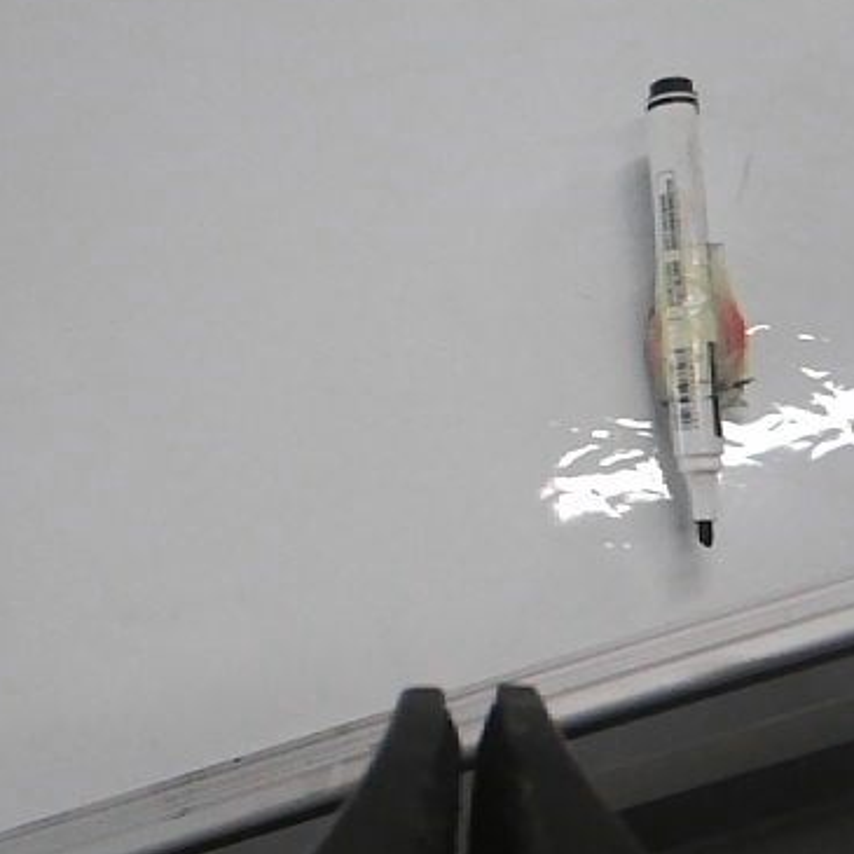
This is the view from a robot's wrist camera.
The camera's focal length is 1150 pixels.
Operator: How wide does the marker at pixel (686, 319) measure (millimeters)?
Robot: 18
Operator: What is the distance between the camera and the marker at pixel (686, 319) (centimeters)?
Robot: 33.6
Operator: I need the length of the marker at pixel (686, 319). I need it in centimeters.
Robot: 13.0
